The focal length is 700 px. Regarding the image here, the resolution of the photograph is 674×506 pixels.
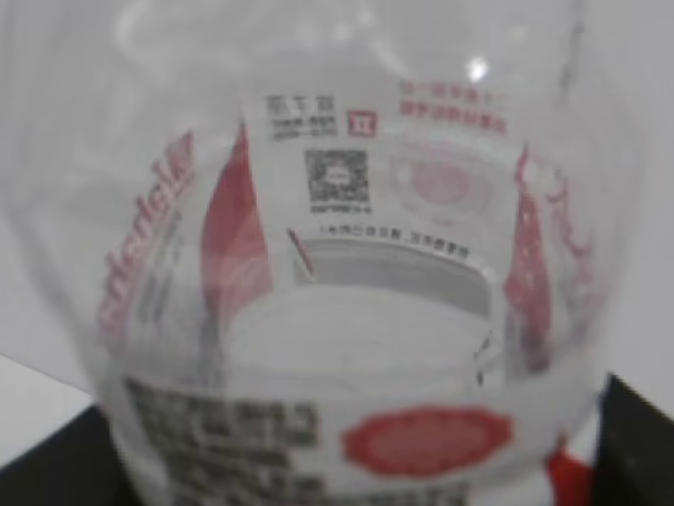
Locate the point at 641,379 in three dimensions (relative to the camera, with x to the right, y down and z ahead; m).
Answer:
(0.135, 0.056, 0.309)

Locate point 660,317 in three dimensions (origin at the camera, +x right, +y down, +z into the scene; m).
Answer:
(0.139, 0.028, 0.299)

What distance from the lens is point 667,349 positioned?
11.88 inches

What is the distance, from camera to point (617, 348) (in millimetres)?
309

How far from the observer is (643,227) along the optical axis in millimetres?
290

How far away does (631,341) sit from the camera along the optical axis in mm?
306

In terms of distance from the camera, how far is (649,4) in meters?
0.264

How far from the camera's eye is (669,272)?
292 millimetres

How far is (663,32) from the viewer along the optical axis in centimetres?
26.5

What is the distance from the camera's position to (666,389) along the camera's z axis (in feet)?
1.007

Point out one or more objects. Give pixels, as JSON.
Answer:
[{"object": "bottle", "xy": [337, 324]}]
